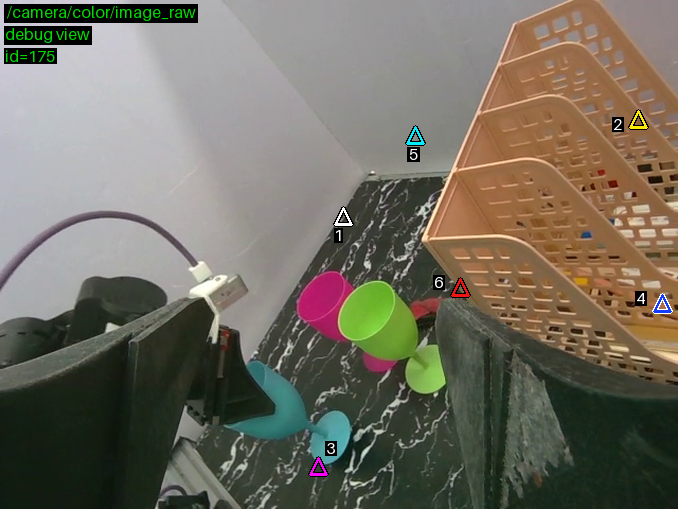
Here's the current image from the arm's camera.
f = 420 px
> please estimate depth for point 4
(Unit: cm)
41.5
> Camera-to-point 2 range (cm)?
43.0
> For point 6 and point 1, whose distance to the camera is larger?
point 1
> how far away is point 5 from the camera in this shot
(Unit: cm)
84.8
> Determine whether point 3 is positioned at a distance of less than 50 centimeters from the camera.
No
